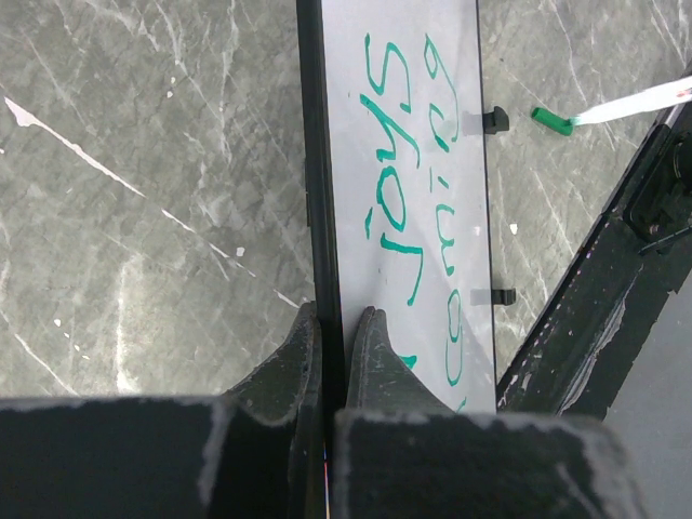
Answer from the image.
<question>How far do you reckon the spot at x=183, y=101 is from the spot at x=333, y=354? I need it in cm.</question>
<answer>Around 29.3 cm.</answer>
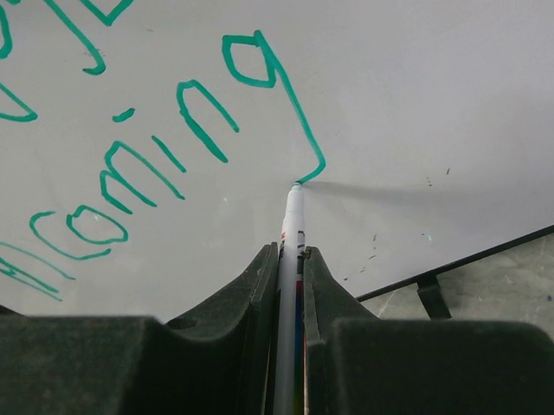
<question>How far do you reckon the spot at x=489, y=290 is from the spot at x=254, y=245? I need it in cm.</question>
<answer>Around 15.6 cm.</answer>
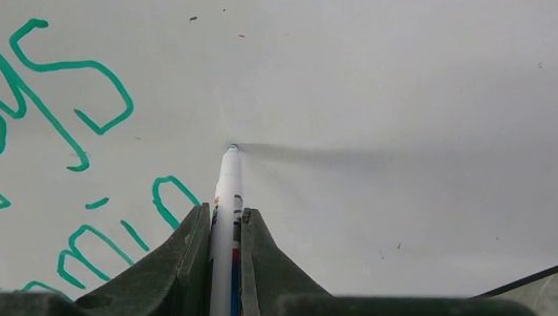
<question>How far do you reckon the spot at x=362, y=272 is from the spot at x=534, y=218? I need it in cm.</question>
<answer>Around 9.2 cm.</answer>
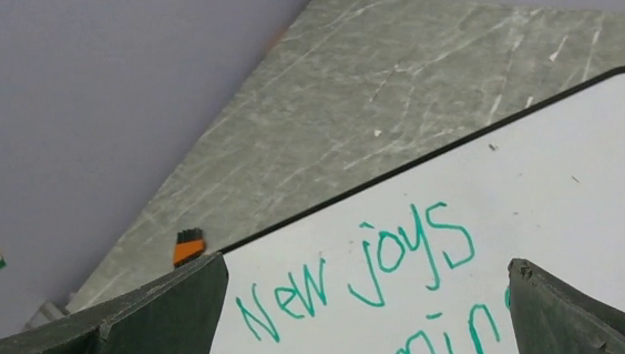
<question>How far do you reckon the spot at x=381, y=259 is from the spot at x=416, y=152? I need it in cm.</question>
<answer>Around 28.0 cm.</answer>
